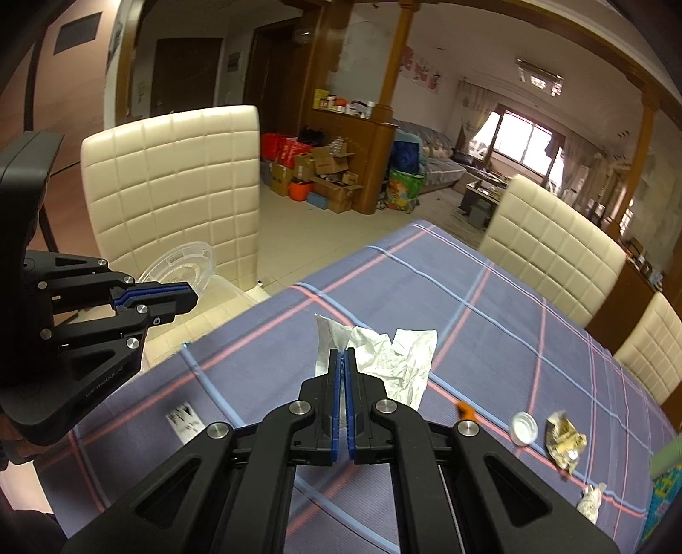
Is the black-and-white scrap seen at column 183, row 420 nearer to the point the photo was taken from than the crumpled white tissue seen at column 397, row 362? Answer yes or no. no
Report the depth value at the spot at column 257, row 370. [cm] It's about 23.3 cm away.
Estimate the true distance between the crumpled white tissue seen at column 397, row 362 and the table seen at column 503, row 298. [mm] I'd say 369 mm.
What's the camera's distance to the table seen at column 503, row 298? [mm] It's 404 mm away.
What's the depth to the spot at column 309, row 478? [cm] Depth: 16.6 cm.
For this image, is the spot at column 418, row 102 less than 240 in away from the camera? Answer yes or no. yes
